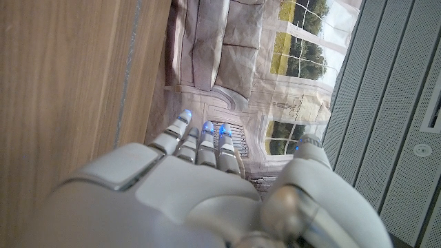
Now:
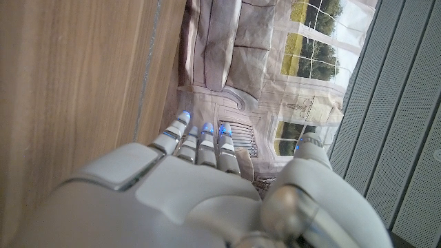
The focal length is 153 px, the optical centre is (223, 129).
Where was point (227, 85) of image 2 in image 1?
[216, 84]
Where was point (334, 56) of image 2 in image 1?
[322, 56]
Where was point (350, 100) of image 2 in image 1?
[337, 99]
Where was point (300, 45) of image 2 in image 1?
[288, 44]
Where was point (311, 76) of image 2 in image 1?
[299, 75]
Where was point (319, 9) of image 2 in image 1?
[306, 9]
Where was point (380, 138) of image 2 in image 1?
[365, 135]
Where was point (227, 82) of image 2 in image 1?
[217, 81]
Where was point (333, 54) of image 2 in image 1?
[321, 54]
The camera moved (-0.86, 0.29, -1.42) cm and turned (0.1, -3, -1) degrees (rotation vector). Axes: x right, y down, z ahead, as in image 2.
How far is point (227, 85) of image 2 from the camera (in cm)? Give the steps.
Match in image 1: (216, 84)
Lens distortion: small
With the camera's turn undone = (216, 84) rotated by (-0.1, 3, 1) degrees = (225, 84)
Parallax in x = 225 - 227 = -2 px, too small to triangulate
Depth: about 68.3 cm
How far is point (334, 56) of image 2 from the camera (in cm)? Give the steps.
Match in image 1: (322, 56)
Lens distortion: small, but non-square pixels can throw off triangulation
Depth: about 66.9 cm
